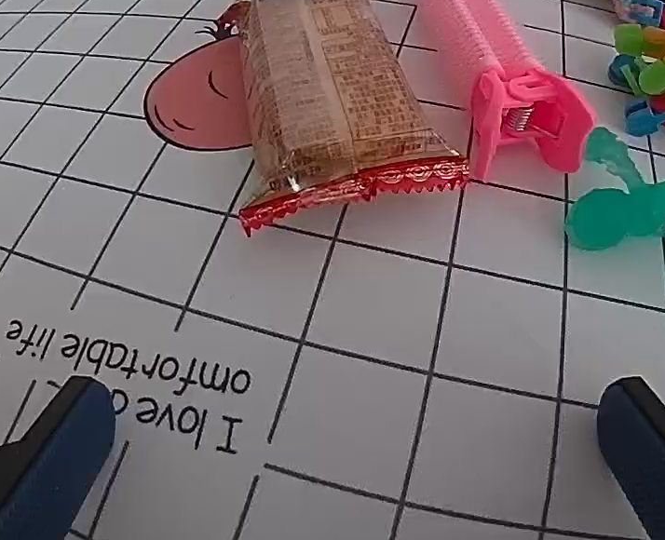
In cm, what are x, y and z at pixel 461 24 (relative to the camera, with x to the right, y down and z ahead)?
(3.8, -7.2, 15.5)

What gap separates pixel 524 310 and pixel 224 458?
72 mm

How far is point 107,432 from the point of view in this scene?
103 millimetres

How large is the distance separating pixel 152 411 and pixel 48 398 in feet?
0.084

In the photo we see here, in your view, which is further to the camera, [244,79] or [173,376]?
[244,79]

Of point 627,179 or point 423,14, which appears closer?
point 627,179

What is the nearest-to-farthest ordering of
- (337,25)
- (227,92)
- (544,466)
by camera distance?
(544,466) < (337,25) < (227,92)

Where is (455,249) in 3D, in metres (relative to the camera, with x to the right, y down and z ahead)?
(0.029, -0.005, 0.134)

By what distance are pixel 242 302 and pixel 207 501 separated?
1.78 inches

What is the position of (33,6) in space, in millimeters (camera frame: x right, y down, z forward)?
(-139, -117, 216)

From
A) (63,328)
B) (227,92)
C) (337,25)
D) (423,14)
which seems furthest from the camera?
(423,14)

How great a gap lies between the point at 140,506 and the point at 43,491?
0.027 metres

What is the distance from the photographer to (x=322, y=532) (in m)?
0.099

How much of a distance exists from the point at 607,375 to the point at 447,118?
8.5cm

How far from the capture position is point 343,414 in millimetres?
112

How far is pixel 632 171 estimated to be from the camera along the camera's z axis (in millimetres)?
128

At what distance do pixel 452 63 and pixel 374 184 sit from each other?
61 mm

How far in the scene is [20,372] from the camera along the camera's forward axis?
11.8cm

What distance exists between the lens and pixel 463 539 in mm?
96

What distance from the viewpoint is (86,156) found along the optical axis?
6.14 inches

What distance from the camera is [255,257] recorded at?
13.4 centimetres

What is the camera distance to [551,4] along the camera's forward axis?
199mm

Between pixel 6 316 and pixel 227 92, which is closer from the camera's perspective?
pixel 6 316
